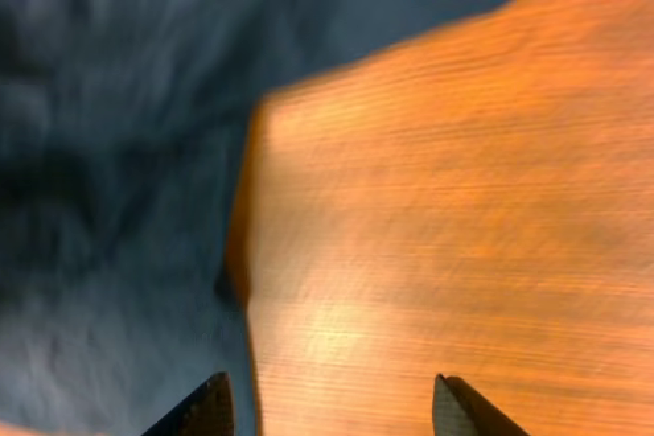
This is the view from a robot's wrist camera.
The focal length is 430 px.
Aiming the tool tip at the dark garment at (x=93, y=94) without moving forward requires 0.13 meters to the left and 0.05 meters up.
Along where the gripper points, the separation between its tips and the dark garment at (x=93, y=94) is 0.16 meters.
